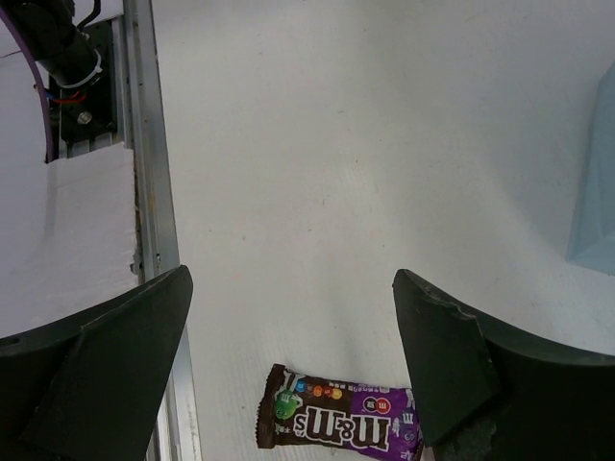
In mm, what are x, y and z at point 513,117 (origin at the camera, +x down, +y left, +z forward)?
(-121, -210, 380)

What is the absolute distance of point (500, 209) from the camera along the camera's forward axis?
346 mm

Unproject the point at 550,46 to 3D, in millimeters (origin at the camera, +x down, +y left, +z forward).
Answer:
(-208, -265, 407)

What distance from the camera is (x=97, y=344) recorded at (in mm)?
85

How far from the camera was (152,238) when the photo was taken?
0.396 meters

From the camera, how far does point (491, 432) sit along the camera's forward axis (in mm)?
73

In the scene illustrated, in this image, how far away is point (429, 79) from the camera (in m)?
0.416

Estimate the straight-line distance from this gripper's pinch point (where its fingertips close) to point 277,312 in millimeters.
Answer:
201

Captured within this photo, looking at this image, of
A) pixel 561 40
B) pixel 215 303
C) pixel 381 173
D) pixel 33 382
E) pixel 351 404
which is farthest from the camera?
pixel 561 40

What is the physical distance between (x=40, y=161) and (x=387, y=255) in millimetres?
437

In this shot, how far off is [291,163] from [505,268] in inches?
9.05

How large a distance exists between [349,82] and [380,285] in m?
0.242

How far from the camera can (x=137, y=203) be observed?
417 mm

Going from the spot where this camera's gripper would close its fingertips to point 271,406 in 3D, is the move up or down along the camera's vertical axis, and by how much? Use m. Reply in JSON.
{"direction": "down", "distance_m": 0.116}

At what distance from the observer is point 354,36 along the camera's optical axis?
0.459 meters

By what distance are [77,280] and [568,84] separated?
54.7cm

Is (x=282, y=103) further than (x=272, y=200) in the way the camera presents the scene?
Yes

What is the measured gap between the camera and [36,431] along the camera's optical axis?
67mm

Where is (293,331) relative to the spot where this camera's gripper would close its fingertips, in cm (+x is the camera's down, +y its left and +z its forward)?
(6.8, 0.6, 18.4)

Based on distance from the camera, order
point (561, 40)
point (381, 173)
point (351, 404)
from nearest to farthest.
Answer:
point (351, 404), point (381, 173), point (561, 40)

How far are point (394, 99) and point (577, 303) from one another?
264 millimetres

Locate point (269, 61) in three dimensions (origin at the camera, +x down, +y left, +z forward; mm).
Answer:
(-216, 48, 465)

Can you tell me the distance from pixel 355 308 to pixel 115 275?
0.243 metres

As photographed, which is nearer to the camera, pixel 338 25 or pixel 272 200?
pixel 272 200

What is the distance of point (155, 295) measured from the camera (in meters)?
0.117

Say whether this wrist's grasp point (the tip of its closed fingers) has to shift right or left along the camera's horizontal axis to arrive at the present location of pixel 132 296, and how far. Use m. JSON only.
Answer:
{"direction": "left", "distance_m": 0.046}
